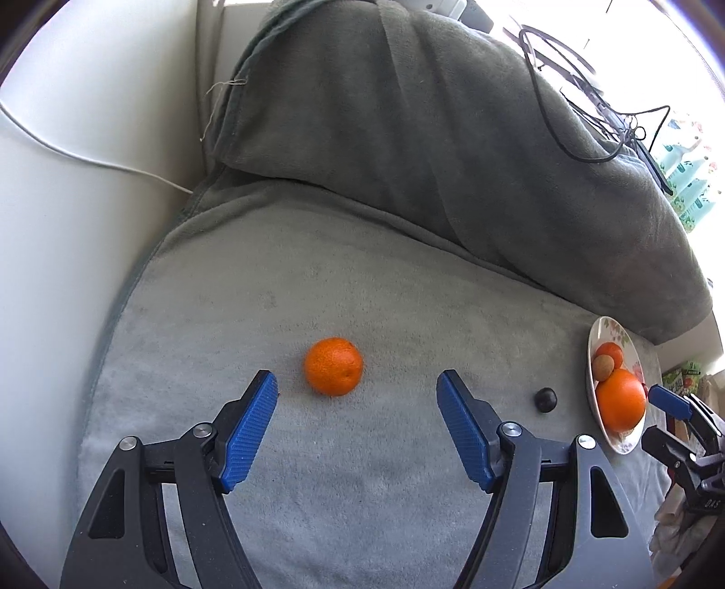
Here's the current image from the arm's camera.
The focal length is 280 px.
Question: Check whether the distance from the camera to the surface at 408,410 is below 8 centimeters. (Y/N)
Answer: N

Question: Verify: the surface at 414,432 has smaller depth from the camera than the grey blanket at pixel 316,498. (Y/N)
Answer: N

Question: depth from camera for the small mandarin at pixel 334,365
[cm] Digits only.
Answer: 16.0

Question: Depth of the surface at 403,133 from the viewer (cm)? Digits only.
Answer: 18.1

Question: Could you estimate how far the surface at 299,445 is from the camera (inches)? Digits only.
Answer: 6.2

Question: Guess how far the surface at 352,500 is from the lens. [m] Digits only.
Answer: 0.145

